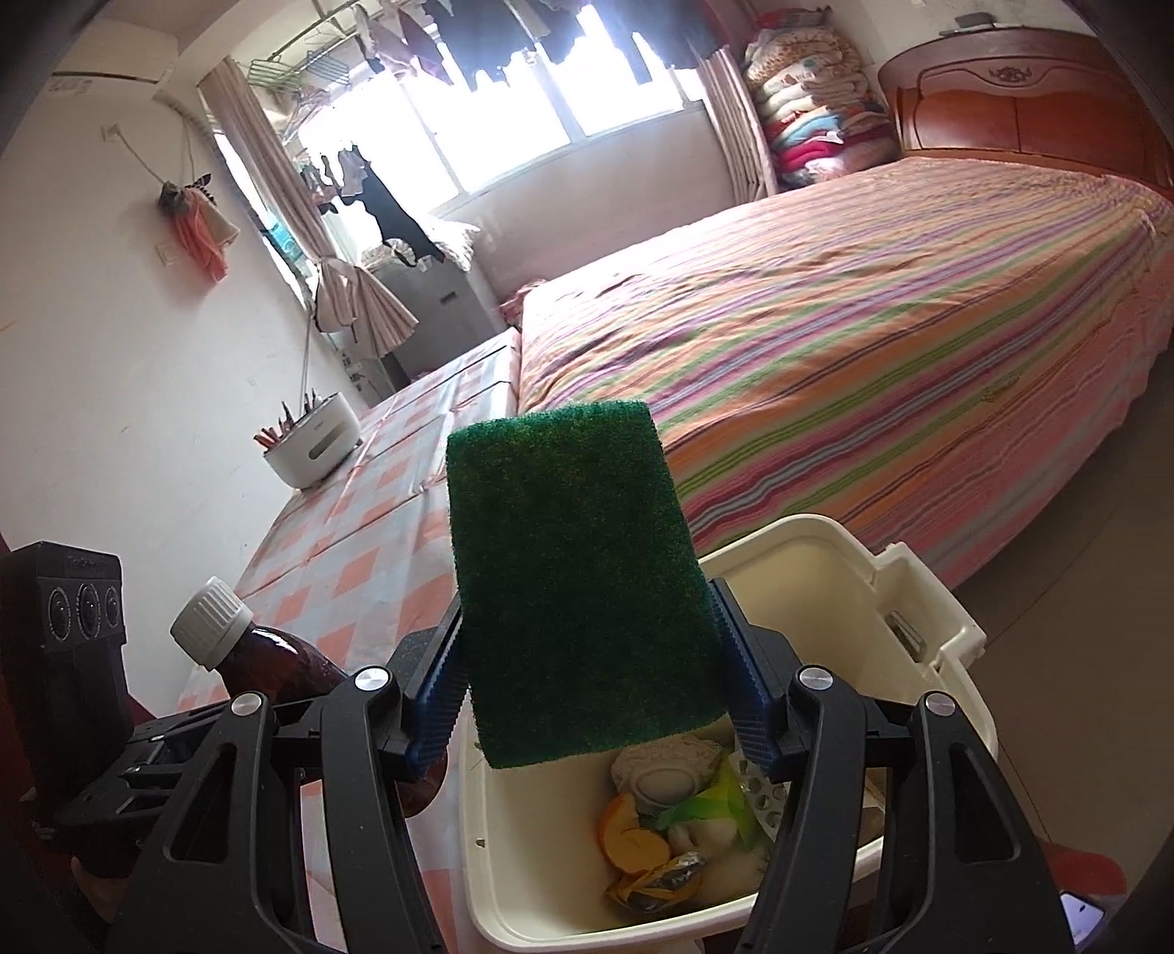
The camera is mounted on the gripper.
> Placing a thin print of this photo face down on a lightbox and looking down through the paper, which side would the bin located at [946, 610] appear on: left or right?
Left
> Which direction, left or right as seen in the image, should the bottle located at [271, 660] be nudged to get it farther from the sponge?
Left
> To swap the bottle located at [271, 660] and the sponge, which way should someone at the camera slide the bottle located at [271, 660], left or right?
Right
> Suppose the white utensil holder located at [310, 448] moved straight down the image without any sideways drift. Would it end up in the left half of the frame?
Yes
